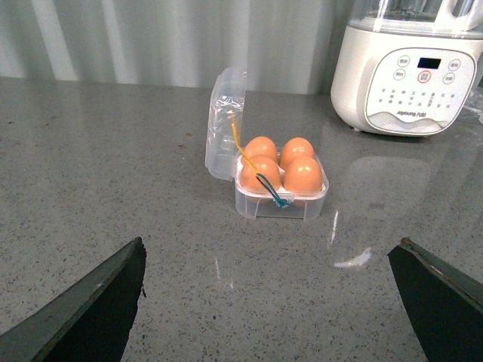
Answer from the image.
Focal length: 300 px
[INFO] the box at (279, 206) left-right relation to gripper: right
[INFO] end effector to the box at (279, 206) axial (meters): 0.18
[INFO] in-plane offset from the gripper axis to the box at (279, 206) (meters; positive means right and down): [0.03, 0.10]
